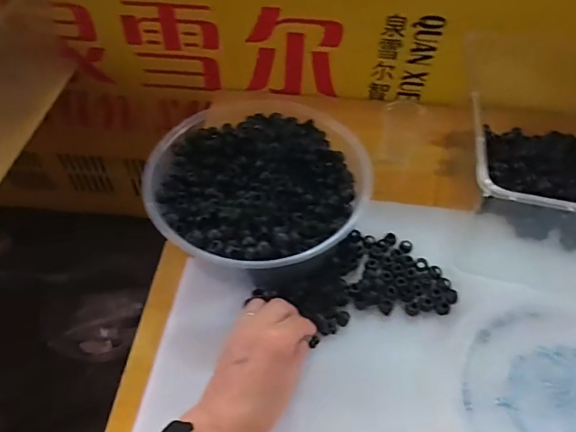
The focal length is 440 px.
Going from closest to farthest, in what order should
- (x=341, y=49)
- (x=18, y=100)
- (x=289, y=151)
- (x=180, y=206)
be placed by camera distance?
(x=180, y=206)
(x=289, y=151)
(x=18, y=100)
(x=341, y=49)

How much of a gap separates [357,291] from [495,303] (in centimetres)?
15.3

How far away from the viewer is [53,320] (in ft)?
3.513

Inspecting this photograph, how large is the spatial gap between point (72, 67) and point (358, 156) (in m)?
0.532

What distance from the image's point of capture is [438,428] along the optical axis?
0.415m

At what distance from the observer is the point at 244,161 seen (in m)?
0.545

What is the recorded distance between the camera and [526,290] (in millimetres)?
511

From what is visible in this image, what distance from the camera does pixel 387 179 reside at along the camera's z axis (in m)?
0.659

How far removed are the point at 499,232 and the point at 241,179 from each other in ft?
1.090

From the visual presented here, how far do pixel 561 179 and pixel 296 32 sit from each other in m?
0.425

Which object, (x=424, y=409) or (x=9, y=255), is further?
(x=9, y=255)

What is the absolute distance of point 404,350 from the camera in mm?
465

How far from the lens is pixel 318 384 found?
44.7cm

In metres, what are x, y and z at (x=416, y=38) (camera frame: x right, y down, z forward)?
(0.190, -0.263, 0.660)

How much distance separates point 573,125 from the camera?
0.739 m

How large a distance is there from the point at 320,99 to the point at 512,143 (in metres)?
0.305

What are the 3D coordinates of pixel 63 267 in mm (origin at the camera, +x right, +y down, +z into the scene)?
(-744, 170, 1442)

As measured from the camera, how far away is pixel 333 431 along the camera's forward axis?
42.3 cm

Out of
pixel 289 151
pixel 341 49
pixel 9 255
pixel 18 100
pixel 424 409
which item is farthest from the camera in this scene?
pixel 9 255

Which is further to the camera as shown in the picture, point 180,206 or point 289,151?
point 289,151

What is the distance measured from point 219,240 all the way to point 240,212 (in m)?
0.040

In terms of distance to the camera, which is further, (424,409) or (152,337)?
(152,337)

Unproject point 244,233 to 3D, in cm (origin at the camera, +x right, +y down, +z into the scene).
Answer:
(-4.5, 1.8, 45.0)
